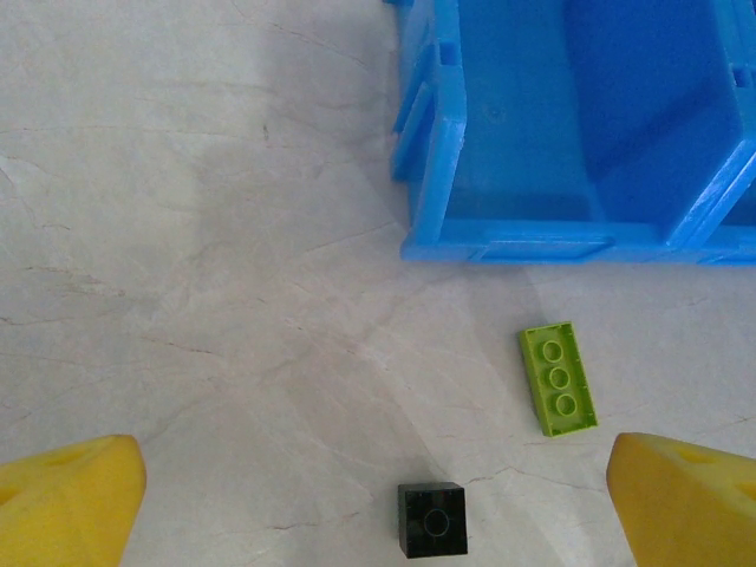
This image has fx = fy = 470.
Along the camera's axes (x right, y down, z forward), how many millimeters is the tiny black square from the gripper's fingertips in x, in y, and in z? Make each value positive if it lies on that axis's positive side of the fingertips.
[30, 80, 145]

